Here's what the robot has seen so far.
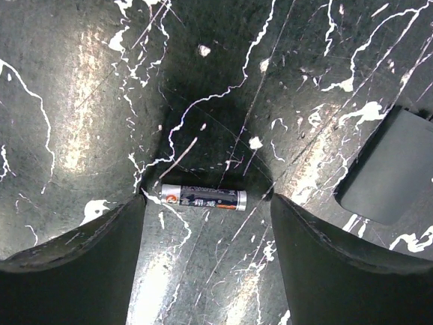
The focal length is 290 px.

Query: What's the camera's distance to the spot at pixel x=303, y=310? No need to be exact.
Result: 10 centimetres.
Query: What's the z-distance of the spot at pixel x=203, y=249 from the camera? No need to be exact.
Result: 17 centimetres.
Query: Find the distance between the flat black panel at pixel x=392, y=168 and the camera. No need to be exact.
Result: 15 centimetres.
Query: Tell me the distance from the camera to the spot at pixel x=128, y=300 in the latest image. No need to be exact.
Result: 12 centimetres.
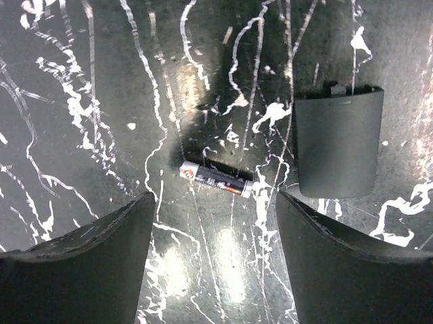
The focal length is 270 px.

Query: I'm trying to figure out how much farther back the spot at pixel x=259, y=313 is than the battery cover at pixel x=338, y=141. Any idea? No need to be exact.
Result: 9 centimetres.
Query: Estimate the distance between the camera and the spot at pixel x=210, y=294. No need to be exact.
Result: 22 centimetres.
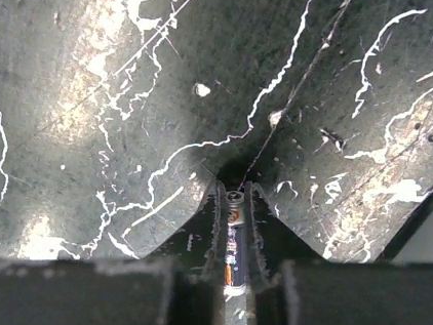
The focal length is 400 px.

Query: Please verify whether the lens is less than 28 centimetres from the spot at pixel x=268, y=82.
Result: Yes.
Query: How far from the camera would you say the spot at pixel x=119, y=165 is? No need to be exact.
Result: 15 centimetres.
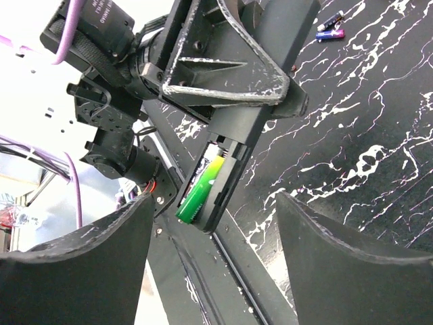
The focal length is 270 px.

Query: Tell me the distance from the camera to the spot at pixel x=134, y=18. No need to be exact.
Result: 61 centimetres.
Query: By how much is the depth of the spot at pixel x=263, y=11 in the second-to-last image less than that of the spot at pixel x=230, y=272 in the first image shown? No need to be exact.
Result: 5 centimetres.
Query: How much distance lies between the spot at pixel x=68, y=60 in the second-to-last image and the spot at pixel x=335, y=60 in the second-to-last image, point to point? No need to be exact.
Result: 9 centimetres.
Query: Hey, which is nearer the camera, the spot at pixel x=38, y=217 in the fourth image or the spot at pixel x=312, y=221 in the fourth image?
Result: The spot at pixel x=312, y=221 in the fourth image.
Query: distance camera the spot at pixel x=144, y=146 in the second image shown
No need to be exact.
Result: 16 centimetres.
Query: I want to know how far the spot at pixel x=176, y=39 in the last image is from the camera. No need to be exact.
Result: 19 centimetres.
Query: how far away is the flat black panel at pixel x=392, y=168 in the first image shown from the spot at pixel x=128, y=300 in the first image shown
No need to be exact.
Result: 14 centimetres.
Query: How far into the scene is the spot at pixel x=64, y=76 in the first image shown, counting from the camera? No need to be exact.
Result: 13 centimetres.
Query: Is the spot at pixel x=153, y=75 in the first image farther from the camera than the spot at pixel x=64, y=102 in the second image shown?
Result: No.
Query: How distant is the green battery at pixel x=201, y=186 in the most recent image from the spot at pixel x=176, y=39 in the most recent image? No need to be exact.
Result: 11 centimetres.
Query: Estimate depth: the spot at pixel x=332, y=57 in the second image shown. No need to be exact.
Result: 12 centimetres.
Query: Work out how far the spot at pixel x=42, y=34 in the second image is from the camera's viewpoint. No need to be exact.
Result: 14 centimetres.
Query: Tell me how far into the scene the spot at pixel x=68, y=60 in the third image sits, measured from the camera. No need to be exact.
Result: 14 centimetres.
